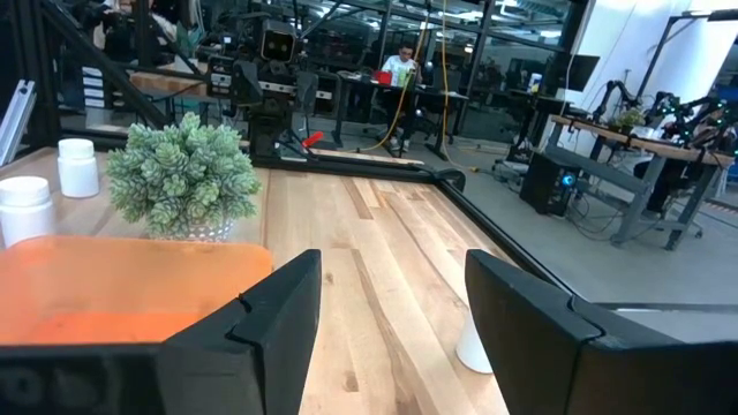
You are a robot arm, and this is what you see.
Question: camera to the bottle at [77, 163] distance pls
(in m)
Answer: 0.482

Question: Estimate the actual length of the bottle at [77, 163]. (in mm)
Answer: 78

